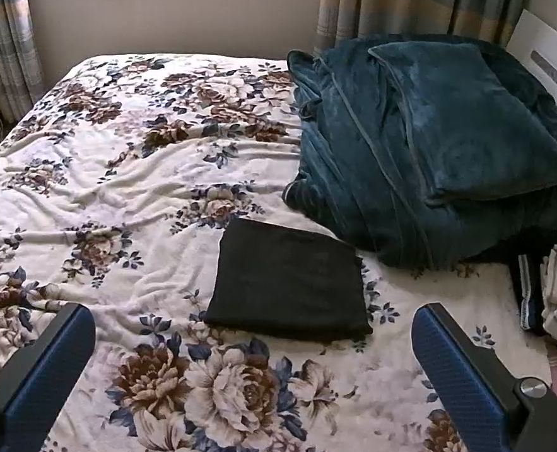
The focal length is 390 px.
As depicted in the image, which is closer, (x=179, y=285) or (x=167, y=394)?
(x=167, y=394)

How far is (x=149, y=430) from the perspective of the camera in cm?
55.7

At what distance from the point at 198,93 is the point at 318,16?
2.322 ft

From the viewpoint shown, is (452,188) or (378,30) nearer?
(452,188)

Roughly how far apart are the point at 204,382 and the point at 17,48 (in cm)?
196.0

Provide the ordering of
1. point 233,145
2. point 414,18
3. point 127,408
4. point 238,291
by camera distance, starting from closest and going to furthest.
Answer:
point 127,408
point 238,291
point 233,145
point 414,18

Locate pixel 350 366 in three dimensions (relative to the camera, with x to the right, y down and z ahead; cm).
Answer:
(13.4, 26.0, 67.4)

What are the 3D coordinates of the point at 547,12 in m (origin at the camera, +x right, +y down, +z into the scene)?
(1.098, -0.803, 1.087)

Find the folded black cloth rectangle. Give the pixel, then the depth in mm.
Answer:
(288, 281), 763 mm

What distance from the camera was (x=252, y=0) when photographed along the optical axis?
4.889ft

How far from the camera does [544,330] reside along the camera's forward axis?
700 mm

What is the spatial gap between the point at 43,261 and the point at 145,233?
0.817ft

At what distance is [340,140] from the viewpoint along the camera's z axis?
3.194ft

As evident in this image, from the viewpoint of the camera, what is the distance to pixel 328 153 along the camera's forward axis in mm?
976

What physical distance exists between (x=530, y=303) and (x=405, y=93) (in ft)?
2.090

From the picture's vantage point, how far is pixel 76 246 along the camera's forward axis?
0.790m

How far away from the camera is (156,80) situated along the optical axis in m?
1.310

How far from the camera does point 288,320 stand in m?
0.703
